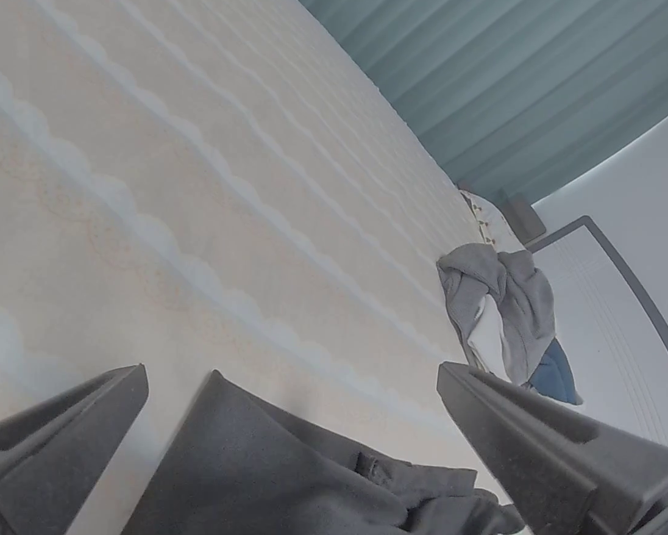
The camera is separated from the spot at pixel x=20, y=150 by 8.8cm.
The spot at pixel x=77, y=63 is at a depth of 12.1cm.
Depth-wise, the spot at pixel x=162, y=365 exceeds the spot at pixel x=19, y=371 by 4.4cm.
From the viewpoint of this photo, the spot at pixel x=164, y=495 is 8.8cm away.
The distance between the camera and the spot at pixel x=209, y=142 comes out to 19.0cm.
